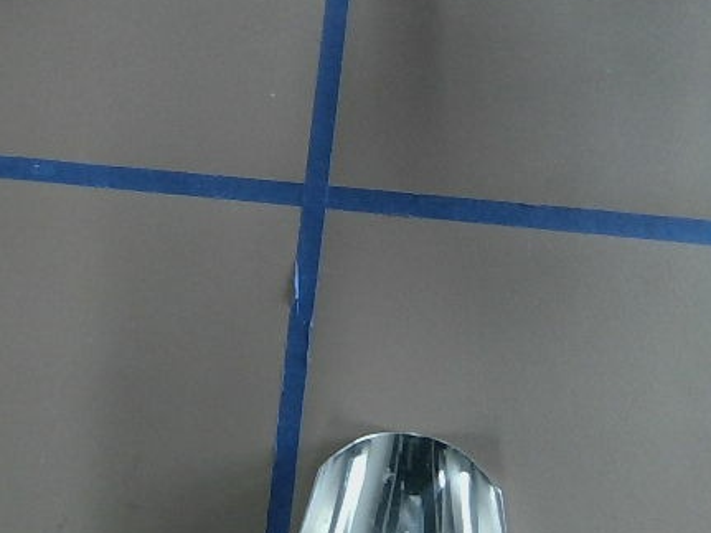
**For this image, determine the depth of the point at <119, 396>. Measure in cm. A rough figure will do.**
around 32 cm

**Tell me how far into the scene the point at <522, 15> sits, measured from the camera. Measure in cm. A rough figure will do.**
around 32 cm

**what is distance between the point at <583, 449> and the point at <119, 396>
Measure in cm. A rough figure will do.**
around 19 cm

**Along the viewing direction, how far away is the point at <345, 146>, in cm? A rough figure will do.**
around 32 cm

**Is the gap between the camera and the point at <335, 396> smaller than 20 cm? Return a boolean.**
false

